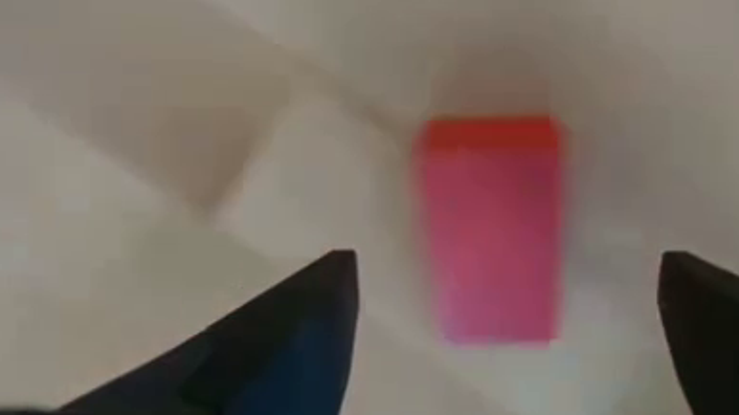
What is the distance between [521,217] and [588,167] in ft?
0.09

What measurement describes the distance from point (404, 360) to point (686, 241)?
7.5 centimetres

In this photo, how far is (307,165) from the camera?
0.15 m

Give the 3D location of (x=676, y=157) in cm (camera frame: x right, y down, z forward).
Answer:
(6.9, -1.1, 13.0)

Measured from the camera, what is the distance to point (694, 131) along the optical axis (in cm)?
12.7

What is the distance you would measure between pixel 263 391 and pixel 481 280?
0.07 metres

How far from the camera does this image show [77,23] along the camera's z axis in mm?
148

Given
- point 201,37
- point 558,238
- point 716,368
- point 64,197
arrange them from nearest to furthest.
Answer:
point 716,368 → point 558,238 → point 201,37 → point 64,197

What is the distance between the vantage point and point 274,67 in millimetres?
142

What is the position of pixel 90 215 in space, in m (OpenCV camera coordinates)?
(-0.068, 0.002, 0.164)

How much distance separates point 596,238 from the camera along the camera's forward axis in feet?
0.46

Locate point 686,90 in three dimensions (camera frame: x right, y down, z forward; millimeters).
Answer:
(69, -25, 125)

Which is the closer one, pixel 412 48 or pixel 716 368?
pixel 716 368

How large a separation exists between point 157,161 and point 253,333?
0.09 meters

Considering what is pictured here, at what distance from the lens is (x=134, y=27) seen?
0.14 meters

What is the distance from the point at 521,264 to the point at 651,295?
0.04m

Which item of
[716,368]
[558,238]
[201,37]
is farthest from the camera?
[201,37]

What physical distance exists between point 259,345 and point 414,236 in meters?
0.08

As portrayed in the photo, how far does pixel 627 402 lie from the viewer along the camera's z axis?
15.1cm

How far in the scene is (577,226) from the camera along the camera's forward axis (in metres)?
0.14

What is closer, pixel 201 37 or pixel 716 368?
pixel 716 368

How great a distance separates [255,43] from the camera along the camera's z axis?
14.1 cm
